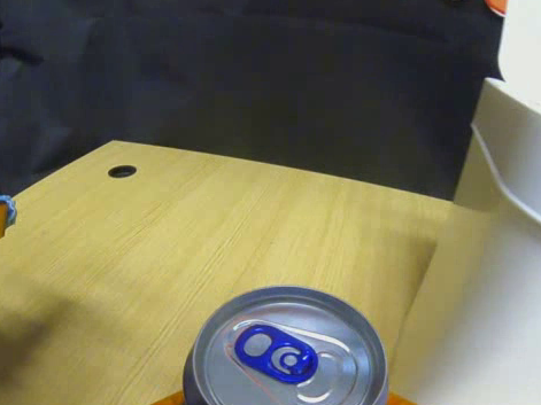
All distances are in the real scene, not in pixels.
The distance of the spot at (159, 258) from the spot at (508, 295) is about 390 mm.
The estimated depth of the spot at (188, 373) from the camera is 95 mm.
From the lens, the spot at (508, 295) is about 154 mm away.
